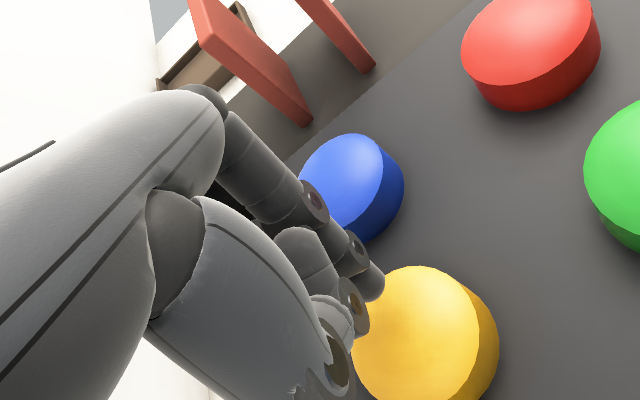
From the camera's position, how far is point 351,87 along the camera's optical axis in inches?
12.86

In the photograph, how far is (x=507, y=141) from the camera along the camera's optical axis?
22.0cm

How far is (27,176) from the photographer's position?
2.93 inches

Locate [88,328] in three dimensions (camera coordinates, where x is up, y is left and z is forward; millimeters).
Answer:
(-17, 31, 63)

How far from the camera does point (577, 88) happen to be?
0.686 ft

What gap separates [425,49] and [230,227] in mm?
222

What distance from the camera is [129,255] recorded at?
0.240 feet

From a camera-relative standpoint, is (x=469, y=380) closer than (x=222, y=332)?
No

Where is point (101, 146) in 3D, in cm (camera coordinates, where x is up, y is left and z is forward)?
(1.0, 4.0, 8.6)

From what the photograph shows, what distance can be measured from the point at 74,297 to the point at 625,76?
0.220 metres

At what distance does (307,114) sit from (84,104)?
0.214 meters

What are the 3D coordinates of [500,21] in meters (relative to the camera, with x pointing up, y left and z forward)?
(0.081, -0.082, 0.216)

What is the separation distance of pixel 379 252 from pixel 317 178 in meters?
0.050

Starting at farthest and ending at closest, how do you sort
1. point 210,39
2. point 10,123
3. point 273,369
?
point 10,123 → point 210,39 → point 273,369

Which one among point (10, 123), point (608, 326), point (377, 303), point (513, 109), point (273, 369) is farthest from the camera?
point (10, 123)

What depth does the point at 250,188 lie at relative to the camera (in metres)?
0.142

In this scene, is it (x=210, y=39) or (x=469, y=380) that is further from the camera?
(x=210, y=39)

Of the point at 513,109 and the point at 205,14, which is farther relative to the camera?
the point at 205,14

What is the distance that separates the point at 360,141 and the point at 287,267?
0.152m

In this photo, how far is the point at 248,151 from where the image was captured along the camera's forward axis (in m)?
0.139

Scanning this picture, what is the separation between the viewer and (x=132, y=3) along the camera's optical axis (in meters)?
0.654

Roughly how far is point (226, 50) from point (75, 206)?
22.7 cm

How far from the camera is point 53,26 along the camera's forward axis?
0.453 meters
